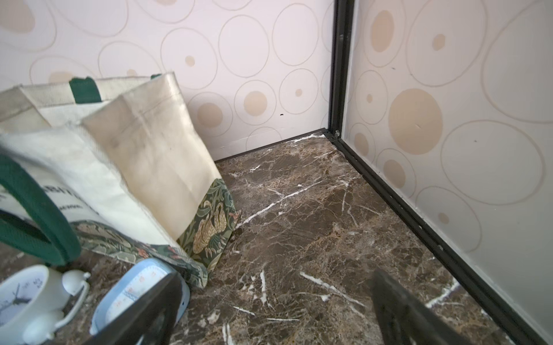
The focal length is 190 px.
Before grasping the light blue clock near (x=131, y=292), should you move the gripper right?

No.

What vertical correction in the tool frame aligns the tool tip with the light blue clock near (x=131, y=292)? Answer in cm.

Down 15.5 centimeters.

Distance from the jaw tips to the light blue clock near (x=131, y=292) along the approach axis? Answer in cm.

9.4 centimeters.

